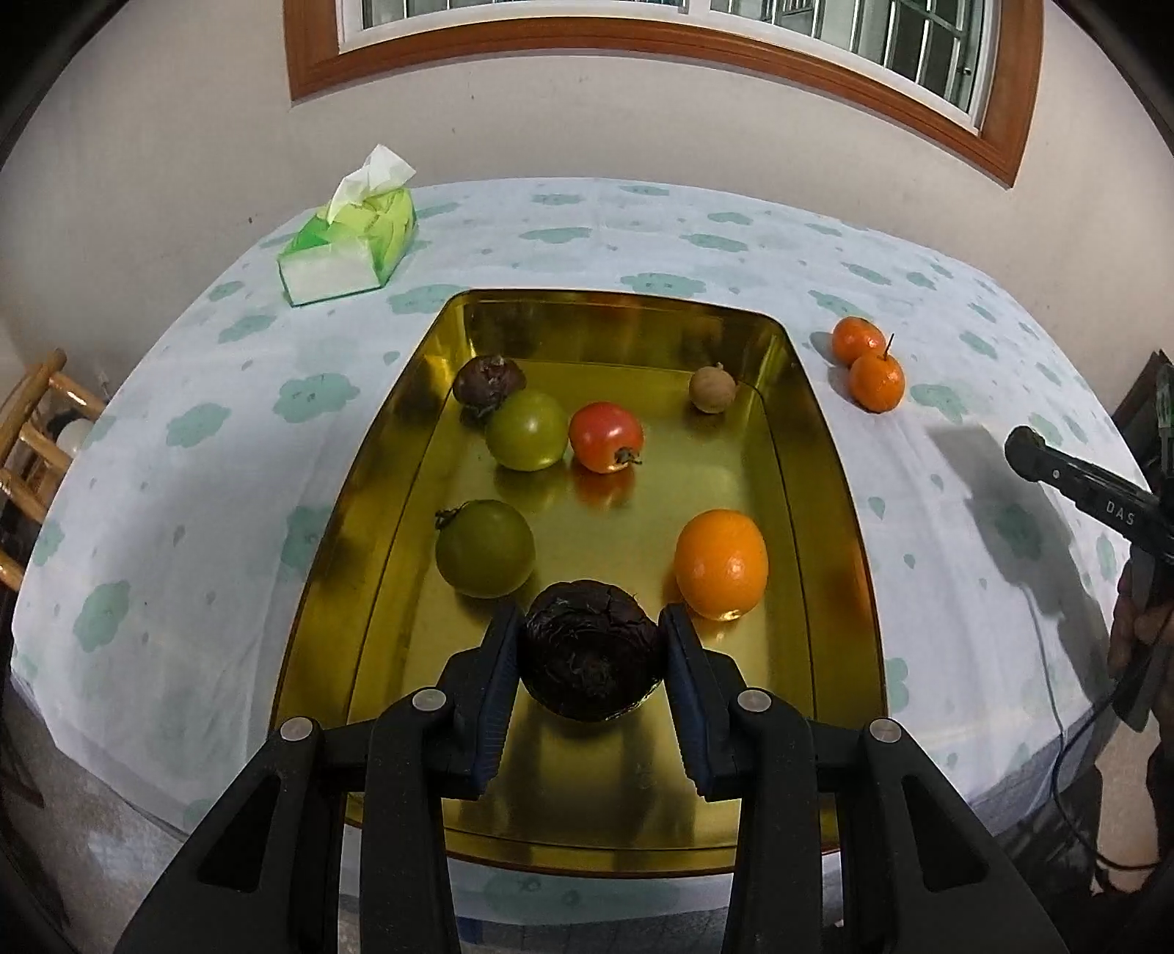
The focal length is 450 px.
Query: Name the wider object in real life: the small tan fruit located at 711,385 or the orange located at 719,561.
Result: the orange
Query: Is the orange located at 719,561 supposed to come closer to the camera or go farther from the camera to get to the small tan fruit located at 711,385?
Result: farther
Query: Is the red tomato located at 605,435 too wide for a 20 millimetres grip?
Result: yes
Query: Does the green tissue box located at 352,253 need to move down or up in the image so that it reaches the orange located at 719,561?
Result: down
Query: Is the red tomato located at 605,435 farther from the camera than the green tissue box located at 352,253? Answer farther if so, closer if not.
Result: closer
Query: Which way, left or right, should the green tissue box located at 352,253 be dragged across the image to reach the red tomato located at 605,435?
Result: right
